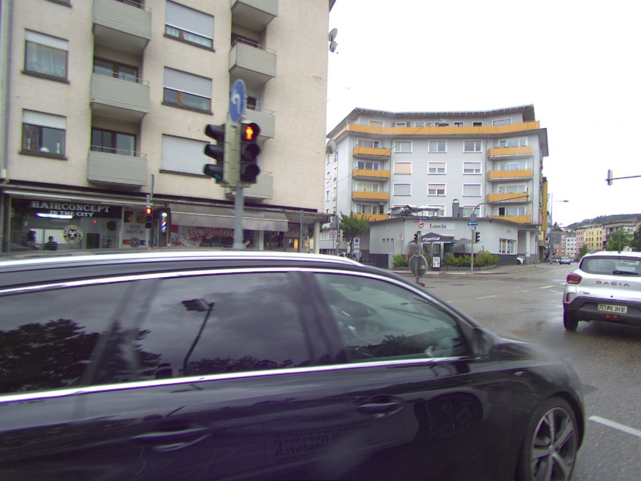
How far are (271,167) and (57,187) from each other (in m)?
9.35

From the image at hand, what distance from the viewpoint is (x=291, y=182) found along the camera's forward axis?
20949 mm

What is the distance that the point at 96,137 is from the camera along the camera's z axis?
16.7 metres

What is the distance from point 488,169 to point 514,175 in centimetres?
315

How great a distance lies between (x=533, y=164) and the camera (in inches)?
1956

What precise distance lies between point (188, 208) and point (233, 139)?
12.5m

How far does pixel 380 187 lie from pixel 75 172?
42.3m

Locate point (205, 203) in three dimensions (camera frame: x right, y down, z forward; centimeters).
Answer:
(-529, -165, 1813)

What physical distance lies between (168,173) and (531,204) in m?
46.3

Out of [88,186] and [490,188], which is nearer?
[88,186]

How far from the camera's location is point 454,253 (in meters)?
36.3

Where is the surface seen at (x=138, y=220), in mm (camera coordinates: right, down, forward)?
(-8622, -924, 18577)

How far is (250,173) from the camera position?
5.58 meters

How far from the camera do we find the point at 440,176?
52.6 m

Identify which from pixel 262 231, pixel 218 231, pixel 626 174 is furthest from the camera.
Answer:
pixel 626 174

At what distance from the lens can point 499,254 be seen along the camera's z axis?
3820cm

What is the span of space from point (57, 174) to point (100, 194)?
1.59 meters

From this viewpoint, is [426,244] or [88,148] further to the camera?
[426,244]

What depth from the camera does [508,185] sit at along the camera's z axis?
51.0m

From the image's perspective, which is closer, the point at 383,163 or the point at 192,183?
the point at 192,183

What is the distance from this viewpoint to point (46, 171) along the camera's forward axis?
584 inches

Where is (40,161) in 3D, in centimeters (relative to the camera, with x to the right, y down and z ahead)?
(-1055, -285, 1474)

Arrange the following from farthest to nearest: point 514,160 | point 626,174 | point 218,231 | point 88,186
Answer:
point 514,160 → point 626,174 → point 218,231 → point 88,186
